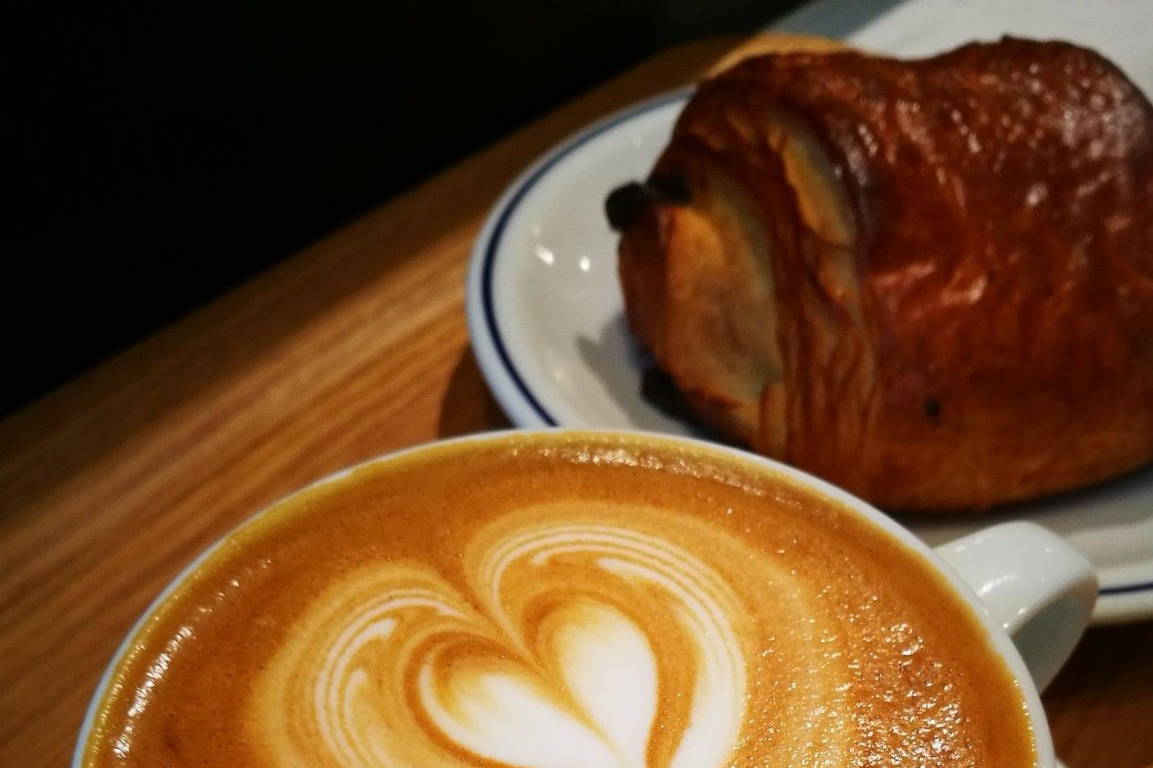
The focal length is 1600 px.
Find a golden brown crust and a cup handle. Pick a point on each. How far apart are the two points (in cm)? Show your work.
Golden brown crust: at (940, 275), depth ≈ 24.9 cm
Cup handle: at (1028, 590), depth ≈ 19.5 cm
Difference across the image ≈ 4.6 cm
Depth difference = 24.9 - 19.5 = 5.4 cm
Distance = √(difference across the image² + depth difference²) = √(4.6² + 5.4²) = 7.1 cm
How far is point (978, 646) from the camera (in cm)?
18.4
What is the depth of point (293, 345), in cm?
29.8
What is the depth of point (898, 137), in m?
0.251
